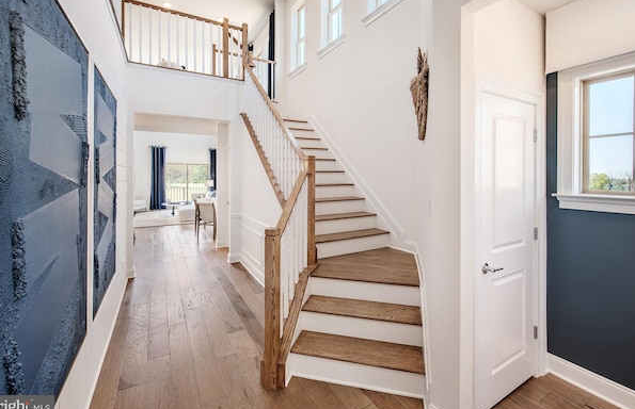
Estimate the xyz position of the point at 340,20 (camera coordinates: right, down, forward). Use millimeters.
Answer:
(345, -2675, 4393)

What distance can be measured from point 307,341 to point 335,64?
12.3 feet

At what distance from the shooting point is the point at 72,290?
1575 mm

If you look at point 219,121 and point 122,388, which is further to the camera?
point 219,121

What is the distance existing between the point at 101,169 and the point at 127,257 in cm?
241

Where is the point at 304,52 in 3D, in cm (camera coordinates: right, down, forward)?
(-23, -275, 550)

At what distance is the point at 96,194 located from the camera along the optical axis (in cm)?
211

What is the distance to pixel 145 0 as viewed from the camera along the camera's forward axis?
6533 millimetres

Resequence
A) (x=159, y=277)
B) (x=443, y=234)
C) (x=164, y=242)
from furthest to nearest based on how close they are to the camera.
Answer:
(x=164, y=242)
(x=159, y=277)
(x=443, y=234)

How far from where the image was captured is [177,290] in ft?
12.8

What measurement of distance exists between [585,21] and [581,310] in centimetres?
198

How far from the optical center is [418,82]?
6.78 feet

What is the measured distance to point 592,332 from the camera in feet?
6.87

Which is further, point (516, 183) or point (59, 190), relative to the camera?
point (516, 183)

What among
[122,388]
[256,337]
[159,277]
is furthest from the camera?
[159,277]

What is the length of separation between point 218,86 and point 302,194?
3.13 m

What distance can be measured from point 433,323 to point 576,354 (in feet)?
4.05

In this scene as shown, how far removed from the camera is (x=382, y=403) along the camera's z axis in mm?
1994

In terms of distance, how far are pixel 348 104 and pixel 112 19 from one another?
2.69 m

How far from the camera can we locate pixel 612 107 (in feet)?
6.68

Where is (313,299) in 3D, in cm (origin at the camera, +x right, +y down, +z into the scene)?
(-3, 80, 260)

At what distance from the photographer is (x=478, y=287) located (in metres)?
1.80

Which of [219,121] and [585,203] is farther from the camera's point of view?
[219,121]
